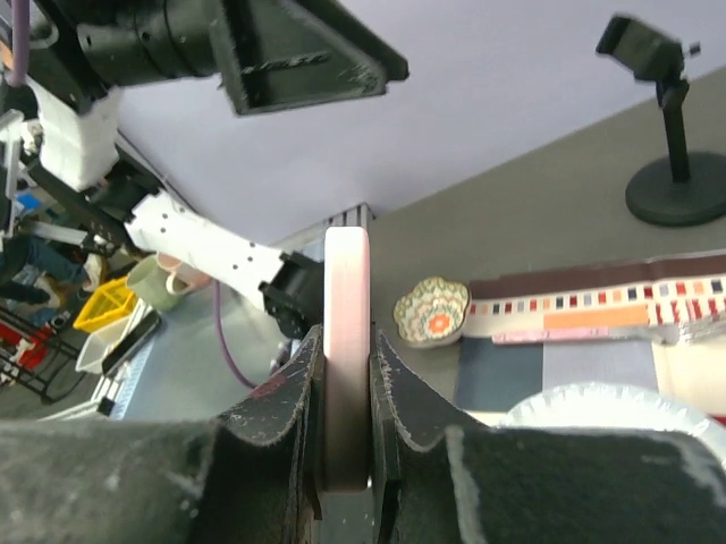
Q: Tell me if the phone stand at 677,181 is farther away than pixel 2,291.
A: No
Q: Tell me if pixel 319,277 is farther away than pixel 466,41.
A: No
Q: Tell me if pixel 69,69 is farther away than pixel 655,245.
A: No
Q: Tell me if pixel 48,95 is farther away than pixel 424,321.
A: No
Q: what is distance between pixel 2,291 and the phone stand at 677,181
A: About 3.388 meters
